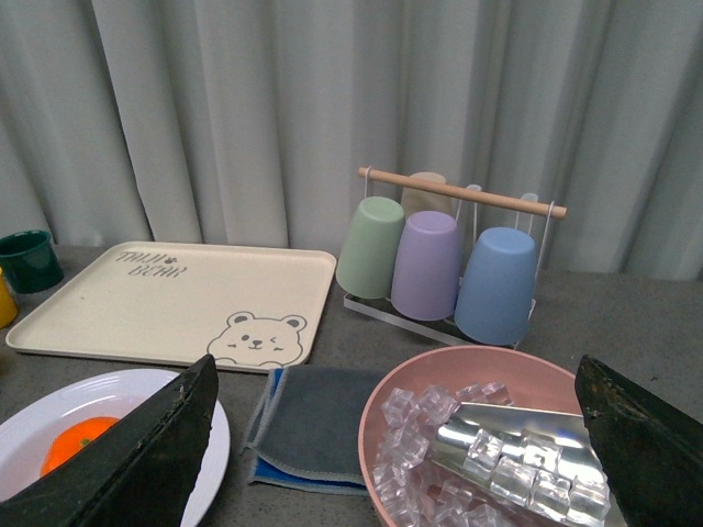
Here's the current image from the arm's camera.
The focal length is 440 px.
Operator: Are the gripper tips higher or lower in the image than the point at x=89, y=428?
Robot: Higher.
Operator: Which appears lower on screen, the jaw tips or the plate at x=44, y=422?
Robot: The plate at x=44, y=422.
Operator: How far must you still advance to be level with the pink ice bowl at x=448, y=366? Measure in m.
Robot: Approximately 0.213 m.
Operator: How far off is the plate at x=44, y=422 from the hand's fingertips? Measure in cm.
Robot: Approximately 44.2 cm.
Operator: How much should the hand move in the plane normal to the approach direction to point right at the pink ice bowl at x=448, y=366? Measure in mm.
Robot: Right by 76 mm and down by 195 mm.
